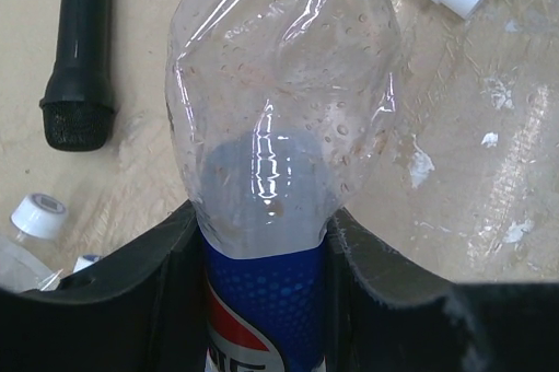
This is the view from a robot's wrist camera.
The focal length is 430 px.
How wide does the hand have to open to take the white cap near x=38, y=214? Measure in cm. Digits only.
3.0
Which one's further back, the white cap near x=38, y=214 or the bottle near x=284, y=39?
white cap
